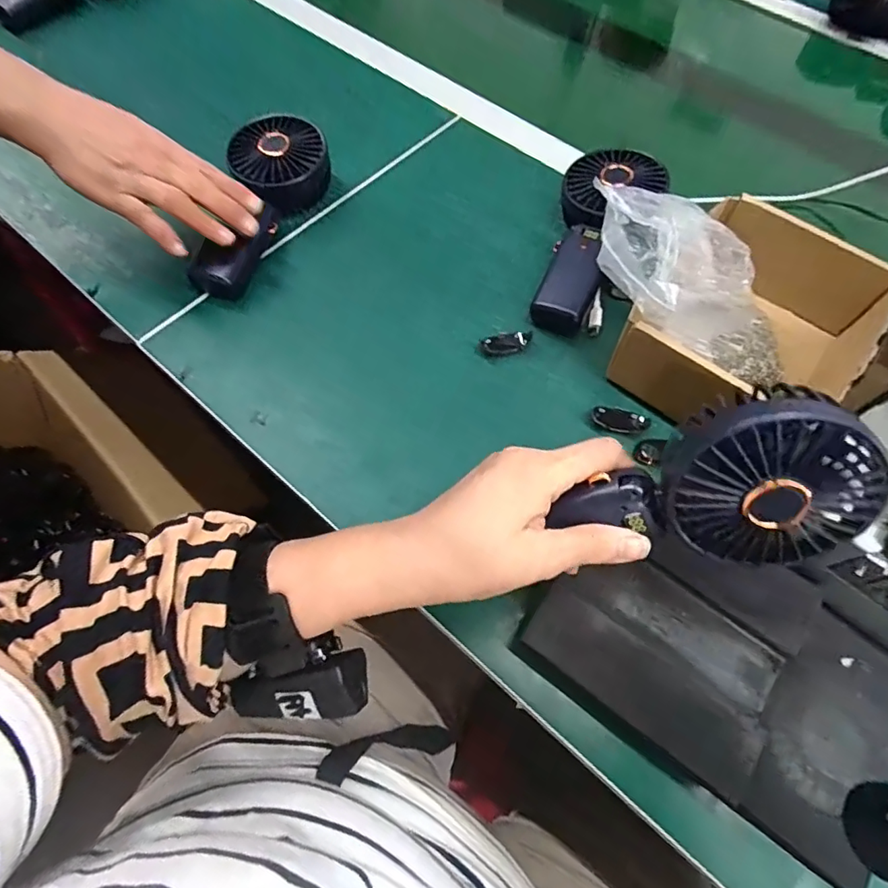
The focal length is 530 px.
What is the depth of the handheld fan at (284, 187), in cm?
46.0
